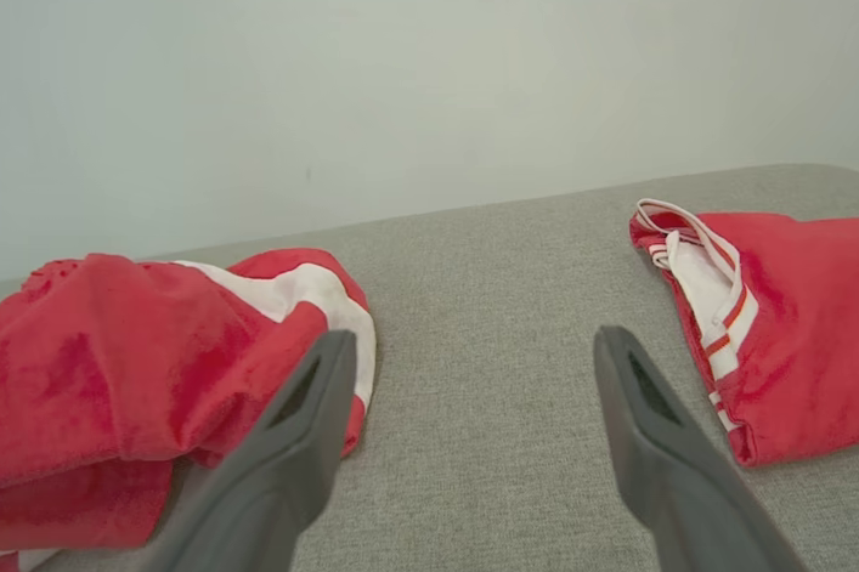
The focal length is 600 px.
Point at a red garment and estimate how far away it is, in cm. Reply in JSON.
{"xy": [119, 373], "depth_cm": 20.9}
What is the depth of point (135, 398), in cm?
20.9
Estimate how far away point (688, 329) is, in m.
0.29
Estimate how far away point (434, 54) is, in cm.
59.6
